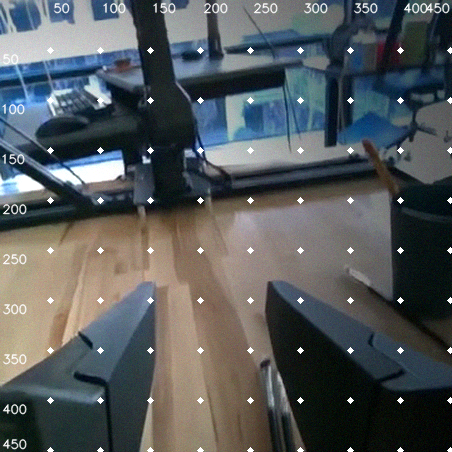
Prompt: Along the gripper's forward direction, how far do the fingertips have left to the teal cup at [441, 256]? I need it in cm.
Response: 20.5 centimetres

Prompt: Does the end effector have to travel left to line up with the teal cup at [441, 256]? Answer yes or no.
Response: No

